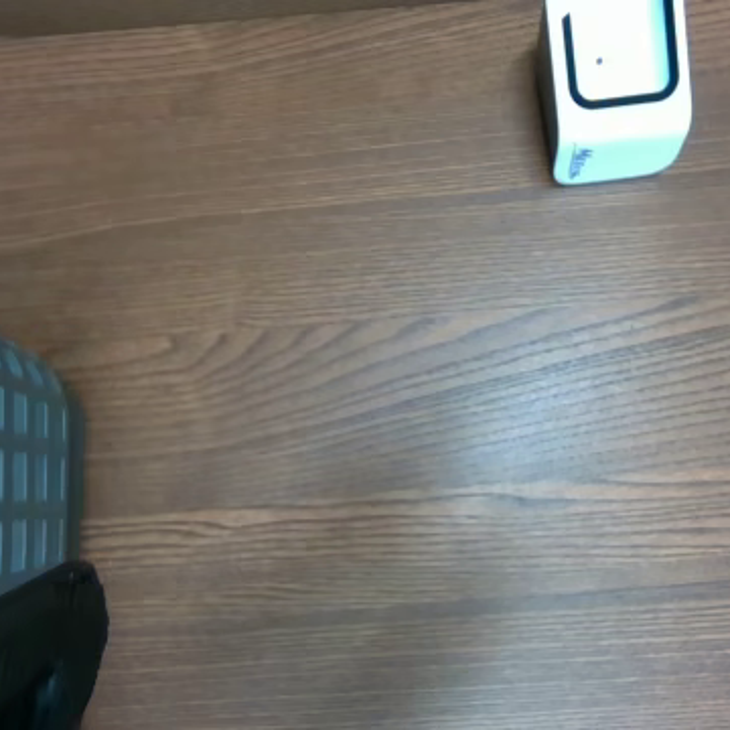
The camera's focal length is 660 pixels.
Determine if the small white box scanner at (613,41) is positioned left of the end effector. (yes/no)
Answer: no
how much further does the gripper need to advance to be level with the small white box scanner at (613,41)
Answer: 40.5 centimeters
